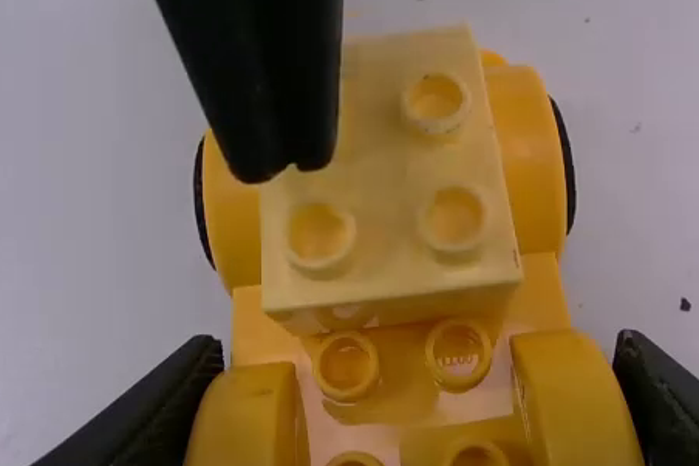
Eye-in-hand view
From the fingertips, the distance to the pale yellow block located at (379, 212) comes to 31 mm.
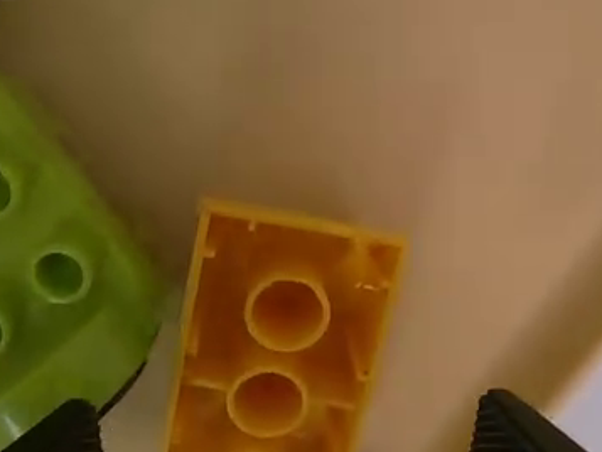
From the fingertips, the distance to the orange block comes to 16 mm.
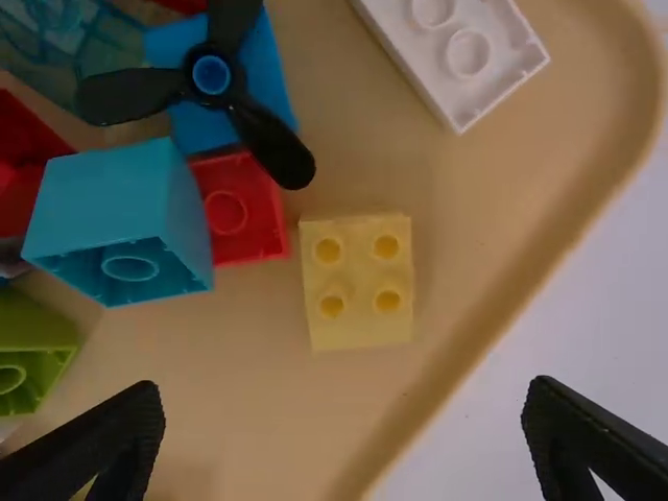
From the fingertips, the distance to the yellow block located at (359, 282) comes to 38 mm.
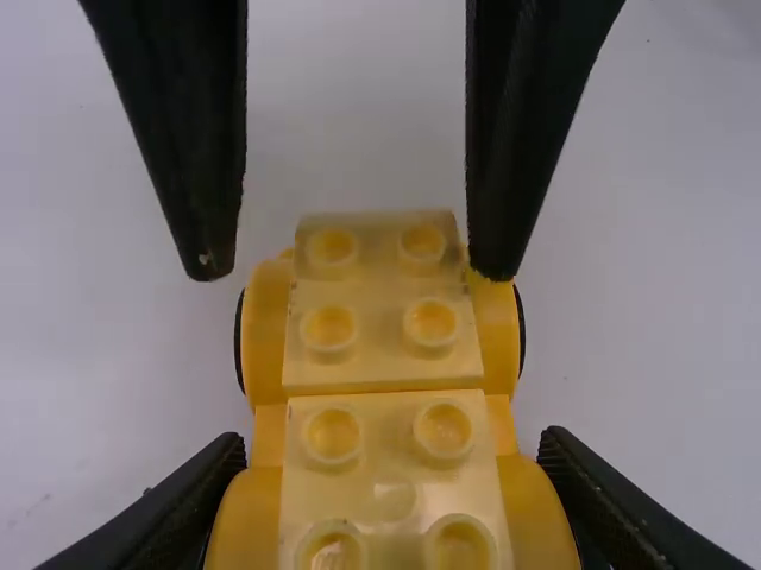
From the fingertips, the distance to the yellow car located at (383, 356) comes to 29 mm.
